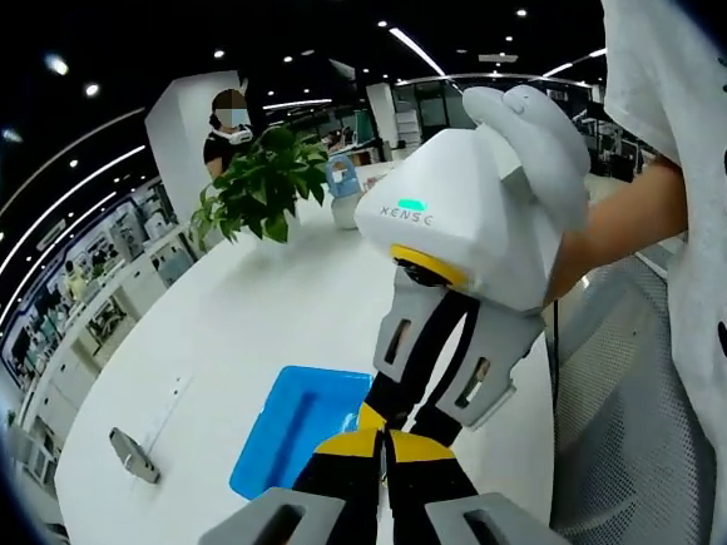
The surface at (204, 405): more than 7in from the lens or not? (Y/N)
Answer:
Y
Please tell me whether the potted plant at (267, 183) or the surface at (255, 273) is farther from the camera.
Answer:
Measured from the camera, the farther of the potted plant at (267, 183) and the surface at (255, 273) is the surface at (255, 273).
Estimate the distance that separates the surface at (280, 472) and the potted plant at (267, 183).
Answer:
The segment joining the surface at (280, 472) and the potted plant at (267, 183) has a length of 22.0in.
Identify whichever of the surface at (192, 373) and the surface at (245, 472) lies farther from the camera.
Answer:
Between the surface at (192, 373) and the surface at (245, 472), the one lying at greater depth is the surface at (192, 373).
Looking at this photo, would you say the surface at (197, 286) is nearer to the camera than the surface at (280, 472)? (Y/N)
Answer:
N
What's the distance from my viewpoint to the surface at (413, 117)?
Answer:
Measured from the camera, the surface at (413, 117) is 164.2in away.
